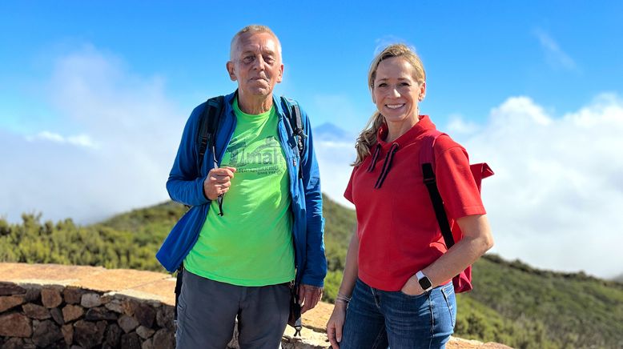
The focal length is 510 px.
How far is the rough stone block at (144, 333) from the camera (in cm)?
398.4
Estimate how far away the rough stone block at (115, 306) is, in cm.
412.1
